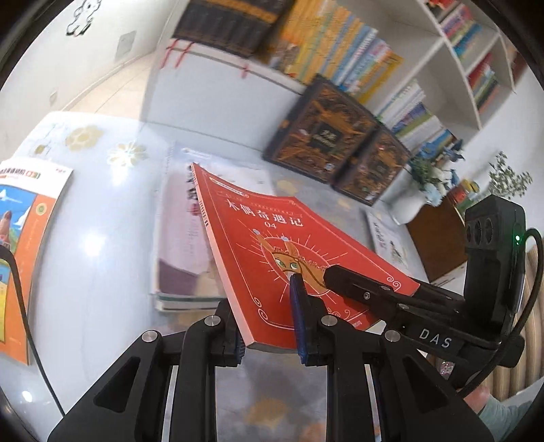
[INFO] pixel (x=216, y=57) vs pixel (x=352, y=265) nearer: pixel (x=352, y=265)
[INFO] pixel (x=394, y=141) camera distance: 47.9 centimetres
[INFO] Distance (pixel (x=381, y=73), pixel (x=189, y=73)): 46.1 centimetres
